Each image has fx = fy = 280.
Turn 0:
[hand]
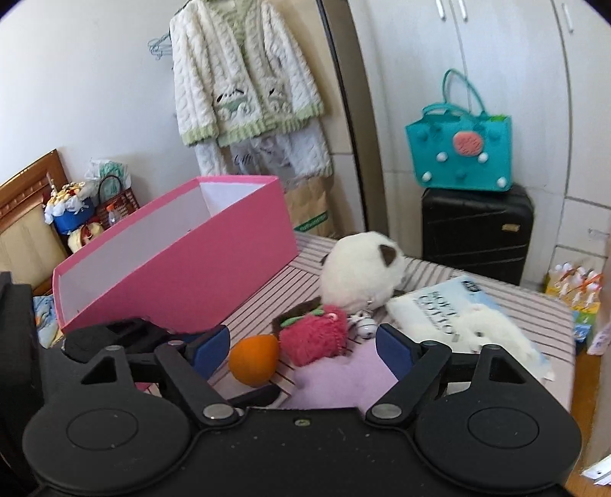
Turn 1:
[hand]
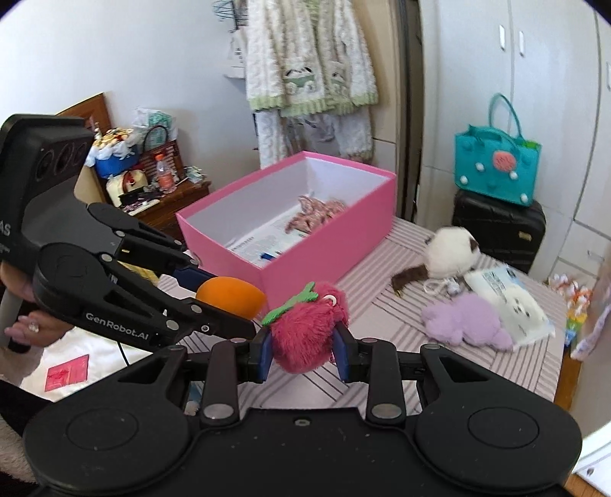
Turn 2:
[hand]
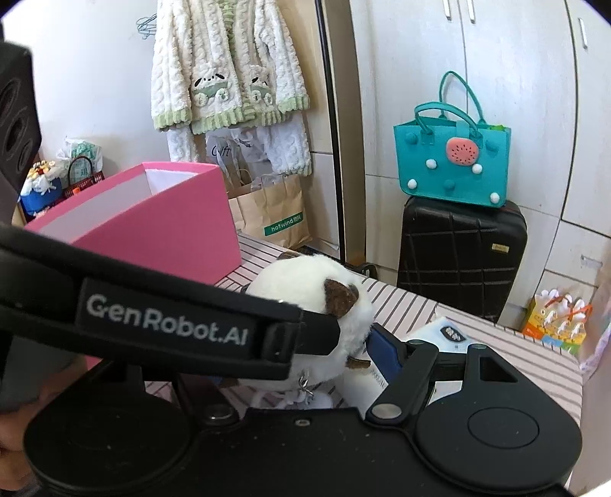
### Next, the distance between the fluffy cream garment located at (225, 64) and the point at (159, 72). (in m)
0.220 m

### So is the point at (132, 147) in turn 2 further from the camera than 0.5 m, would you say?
Yes

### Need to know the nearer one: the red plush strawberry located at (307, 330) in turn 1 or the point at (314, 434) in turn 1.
The point at (314, 434) in turn 1

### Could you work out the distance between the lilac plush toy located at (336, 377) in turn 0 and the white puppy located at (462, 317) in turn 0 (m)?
0.119 m

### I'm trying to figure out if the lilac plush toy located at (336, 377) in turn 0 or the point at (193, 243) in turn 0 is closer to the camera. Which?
The lilac plush toy located at (336, 377) in turn 0

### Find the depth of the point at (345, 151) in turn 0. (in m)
1.185 m

